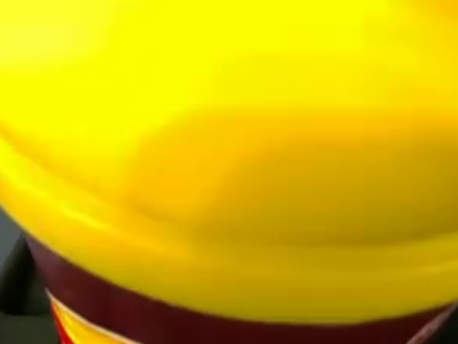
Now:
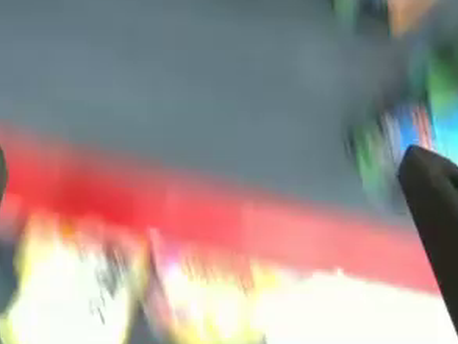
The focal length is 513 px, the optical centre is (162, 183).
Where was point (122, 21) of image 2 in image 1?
out of view
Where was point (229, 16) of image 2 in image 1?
out of view
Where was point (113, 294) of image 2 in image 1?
out of view
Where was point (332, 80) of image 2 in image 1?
out of view
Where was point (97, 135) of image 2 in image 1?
out of view
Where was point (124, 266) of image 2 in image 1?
out of view
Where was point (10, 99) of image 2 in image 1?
out of view
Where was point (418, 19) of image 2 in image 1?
out of view
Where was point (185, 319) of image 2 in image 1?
out of view
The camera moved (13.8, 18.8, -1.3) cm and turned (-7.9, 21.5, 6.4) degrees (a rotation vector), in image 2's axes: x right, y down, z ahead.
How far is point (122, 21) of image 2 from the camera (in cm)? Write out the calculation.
Match in image 1: out of view, so can't triangulate
Estimated depth ≈ 29.6 cm
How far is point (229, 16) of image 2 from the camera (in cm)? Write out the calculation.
Match in image 1: out of view, so can't triangulate
Estimated depth ≈ 32.9 cm
